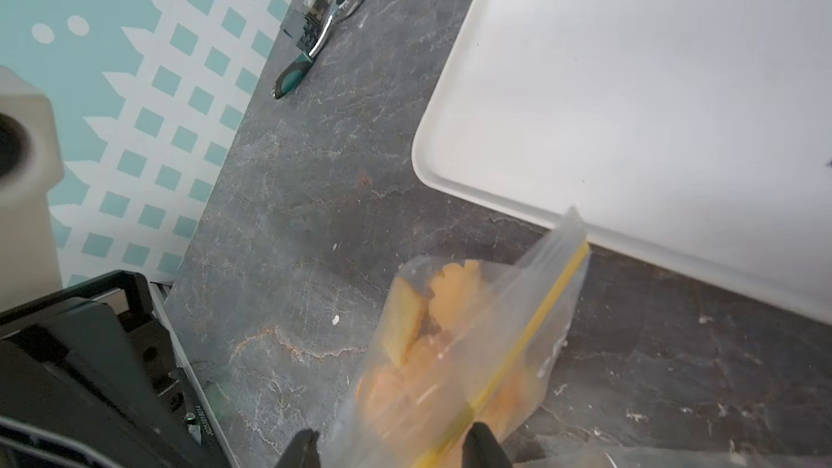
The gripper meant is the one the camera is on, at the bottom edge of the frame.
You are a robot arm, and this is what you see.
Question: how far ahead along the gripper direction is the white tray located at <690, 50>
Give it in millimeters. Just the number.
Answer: 149

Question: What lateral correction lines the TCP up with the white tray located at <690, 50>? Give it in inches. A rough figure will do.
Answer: right: 6

